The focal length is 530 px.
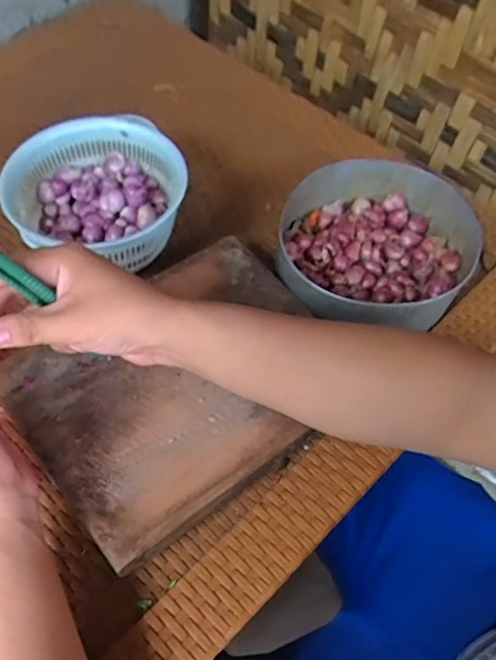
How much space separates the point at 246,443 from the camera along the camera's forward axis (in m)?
0.45

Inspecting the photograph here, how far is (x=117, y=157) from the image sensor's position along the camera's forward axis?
0.61 m

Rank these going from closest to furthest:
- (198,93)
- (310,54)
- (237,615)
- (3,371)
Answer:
(237,615) → (3,371) → (198,93) → (310,54)

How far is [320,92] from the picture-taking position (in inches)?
38.45

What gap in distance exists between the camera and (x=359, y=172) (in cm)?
62.3

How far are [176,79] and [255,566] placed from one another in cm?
68.9

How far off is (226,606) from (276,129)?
601 mm

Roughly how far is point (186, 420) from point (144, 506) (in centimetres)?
9.0

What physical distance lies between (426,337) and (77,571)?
34.3 centimetres

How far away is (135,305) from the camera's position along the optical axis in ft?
1.25

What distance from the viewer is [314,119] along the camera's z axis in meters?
0.77

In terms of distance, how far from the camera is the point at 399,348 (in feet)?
1.39

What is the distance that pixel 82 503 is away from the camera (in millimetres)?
407

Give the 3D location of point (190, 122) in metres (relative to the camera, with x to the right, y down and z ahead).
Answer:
(-0.081, -0.271, 0.772)

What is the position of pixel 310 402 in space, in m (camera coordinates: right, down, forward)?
(0.049, 0.061, 0.423)

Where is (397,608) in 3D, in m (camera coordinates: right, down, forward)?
(0.149, 0.278, 0.498)

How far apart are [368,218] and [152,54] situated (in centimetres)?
43.9

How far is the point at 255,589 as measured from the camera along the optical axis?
1.328 feet

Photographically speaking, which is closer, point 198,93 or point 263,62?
point 198,93

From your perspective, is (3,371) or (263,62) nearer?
(3,371)

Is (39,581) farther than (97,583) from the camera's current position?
No

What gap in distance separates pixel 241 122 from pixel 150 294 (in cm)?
45.4

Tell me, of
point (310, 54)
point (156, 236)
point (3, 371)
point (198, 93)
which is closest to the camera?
point (3, 371)
